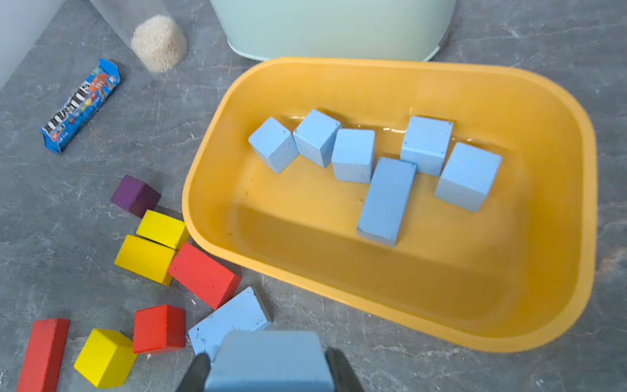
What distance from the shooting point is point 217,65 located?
0.383m

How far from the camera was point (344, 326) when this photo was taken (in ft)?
0.821

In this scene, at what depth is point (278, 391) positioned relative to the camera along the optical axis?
76 millimetres

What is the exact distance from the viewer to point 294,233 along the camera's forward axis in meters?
0.280

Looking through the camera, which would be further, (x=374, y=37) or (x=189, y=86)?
(x=189, y=86)

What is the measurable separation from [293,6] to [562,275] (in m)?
0.248

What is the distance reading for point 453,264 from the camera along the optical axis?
251 millimetres

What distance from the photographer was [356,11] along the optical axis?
259 millimetres

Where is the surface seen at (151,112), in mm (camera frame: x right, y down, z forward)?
(-199, -94, 376)

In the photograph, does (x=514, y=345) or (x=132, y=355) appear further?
(x=132, y=355)

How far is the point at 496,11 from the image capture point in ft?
1.088

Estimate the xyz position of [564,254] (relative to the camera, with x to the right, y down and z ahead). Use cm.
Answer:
(13.2, 2.9, 20.1)

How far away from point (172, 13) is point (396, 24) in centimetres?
34.5

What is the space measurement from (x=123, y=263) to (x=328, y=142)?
21.2cm

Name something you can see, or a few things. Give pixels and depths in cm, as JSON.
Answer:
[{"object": "yellow tray", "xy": [419, 326], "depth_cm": 18.2}]

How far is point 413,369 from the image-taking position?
23.4 cm

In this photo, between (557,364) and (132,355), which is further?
(132,355)

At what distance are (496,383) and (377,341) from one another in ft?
0.229
